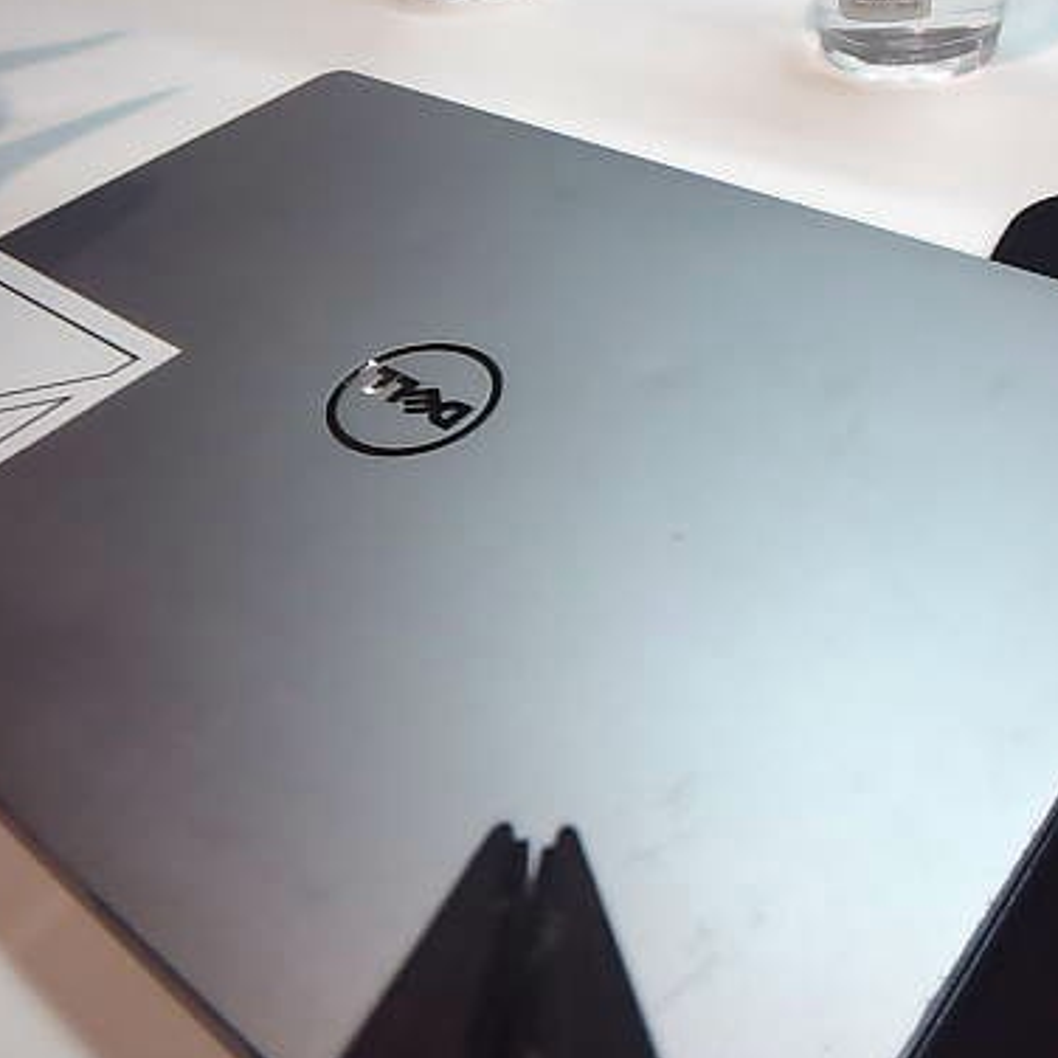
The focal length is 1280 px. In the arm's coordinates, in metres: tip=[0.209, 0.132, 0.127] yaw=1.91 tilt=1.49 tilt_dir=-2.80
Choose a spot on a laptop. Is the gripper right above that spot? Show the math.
Laptop: pixel (586, 555)
Going straight down, the gripper lands: below the picture
Error right in the picture ≈ -0.011 m
Error up in the picture ≈ 0.121 m
Picture right, in the arm's axes = (cos(yaw), sin(yaw)) = (cos(1.91), sin(1.91)) = (-0.333, 0.943)
Picture up, in the arm's axes = (-sin(yaw), cos(yaw)) = (-0.943, -0.333)
Move = error right · picture right + error up · picture up = -0.011 · (-0.333, 0.943) + 0.121 · (-0.943, -0.333) = (-0.110, -0.051) m
Target = tip + move = (0.209, 0.132) + (-0.110, -0.051) = (0.099, 0.081) m
Length of the move = √((-0.110)² + (-0.051)²) = 0.121 m
Lined up (within 0.02 m)? 0.121 ≥ 0.02, so no
